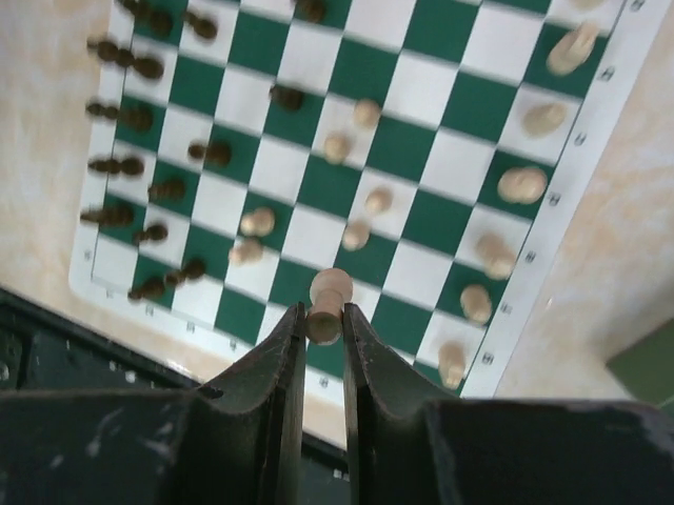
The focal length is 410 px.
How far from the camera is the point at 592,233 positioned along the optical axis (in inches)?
9.77

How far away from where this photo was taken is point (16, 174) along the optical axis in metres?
0.328

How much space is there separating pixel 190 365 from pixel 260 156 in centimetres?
17.3

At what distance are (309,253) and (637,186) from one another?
0.205 m

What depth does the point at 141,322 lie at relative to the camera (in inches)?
12.88

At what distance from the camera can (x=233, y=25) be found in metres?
0.270

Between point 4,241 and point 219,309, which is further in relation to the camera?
point 4,241

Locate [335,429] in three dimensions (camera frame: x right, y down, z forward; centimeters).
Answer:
(-0.1, 13.1, 30.9)

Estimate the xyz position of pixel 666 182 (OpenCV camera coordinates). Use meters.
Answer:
(0.190, -0.042, 0.235)

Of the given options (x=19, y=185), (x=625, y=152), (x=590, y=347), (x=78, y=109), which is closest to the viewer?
(x=625, y=152)

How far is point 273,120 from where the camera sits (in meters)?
0.275

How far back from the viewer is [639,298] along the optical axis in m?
0.249

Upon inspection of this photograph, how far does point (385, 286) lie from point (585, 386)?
0.472ft

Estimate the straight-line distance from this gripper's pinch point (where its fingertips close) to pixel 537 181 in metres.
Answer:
0.133

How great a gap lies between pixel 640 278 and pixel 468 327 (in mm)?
106

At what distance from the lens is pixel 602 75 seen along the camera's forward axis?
0.231 metres

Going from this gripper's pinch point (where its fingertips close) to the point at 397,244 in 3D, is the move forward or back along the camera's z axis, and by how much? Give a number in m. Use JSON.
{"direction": "forward", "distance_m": 0.124}

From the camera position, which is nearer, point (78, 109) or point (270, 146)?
point (270, 146)

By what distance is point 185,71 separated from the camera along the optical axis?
282 mm

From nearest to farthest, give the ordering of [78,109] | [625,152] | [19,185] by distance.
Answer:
[625,152] → [78,109] → [19,185]

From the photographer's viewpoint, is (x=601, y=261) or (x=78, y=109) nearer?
(x=601, y=261)

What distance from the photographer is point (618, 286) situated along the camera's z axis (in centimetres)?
25.0

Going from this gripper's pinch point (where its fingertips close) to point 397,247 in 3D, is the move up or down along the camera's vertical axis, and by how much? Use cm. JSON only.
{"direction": "up", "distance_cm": 2.6}

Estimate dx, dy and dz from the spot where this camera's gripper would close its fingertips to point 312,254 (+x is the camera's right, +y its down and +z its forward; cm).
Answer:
(-1.3, -2.1, 13.7)

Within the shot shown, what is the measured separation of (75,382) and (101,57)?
26.6 cm

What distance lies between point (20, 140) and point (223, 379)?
0.351 m

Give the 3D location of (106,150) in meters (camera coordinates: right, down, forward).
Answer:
(-0.172, -0.079, 0.306)
